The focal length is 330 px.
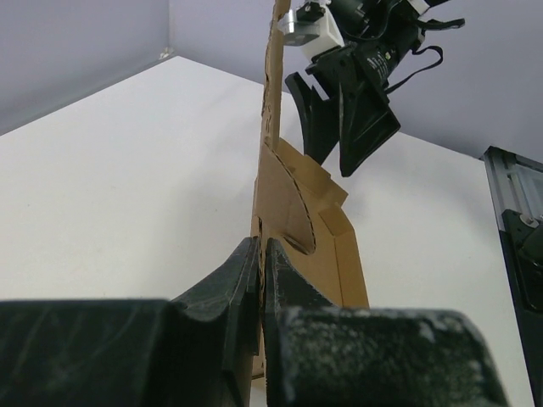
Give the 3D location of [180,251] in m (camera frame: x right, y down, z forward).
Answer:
(-0.105, 0.049, 0.368)

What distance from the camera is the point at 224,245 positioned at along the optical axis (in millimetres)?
385

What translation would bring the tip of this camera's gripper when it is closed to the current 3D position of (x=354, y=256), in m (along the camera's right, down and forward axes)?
(0.092, 0.039, 0.218)

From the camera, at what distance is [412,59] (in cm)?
63.2

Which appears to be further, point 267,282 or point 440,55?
point 440,55

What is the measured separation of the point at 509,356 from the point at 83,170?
54.6 cm

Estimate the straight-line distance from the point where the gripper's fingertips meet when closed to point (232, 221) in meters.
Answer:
0.269

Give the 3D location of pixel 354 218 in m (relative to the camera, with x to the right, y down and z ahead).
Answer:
(0.109, 0.016, 0.459)

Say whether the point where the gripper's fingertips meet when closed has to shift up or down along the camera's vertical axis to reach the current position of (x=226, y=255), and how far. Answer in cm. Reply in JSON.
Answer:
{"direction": "down", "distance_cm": 3.9}

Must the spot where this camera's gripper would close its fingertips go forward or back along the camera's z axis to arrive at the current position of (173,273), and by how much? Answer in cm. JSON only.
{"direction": "forward", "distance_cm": 19.6}

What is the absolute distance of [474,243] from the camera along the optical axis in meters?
0.468

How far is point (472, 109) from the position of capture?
2.112 feet

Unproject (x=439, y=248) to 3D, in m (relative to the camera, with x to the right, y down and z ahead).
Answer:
(0.224, 0.056, 0.448)

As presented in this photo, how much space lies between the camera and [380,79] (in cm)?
33.6

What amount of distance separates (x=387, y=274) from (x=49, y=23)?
2.012 ft

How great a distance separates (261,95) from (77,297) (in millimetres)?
514

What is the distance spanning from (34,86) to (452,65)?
0.722 meters

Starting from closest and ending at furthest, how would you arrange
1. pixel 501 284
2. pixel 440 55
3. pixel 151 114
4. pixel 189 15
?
1. pixel 501 284
2. pixel 151 114
3. pixel 440 55
4. pixel 189 15

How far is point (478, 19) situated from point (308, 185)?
463mm

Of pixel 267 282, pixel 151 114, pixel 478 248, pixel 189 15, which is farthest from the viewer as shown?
pixel 189 15

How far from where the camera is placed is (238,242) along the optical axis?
0.392m

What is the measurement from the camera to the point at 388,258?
417 mm

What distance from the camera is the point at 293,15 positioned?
12.26 inches

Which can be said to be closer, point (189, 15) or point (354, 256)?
point (354, 256)

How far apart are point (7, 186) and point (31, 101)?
0.206m

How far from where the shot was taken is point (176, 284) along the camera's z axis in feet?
1.106
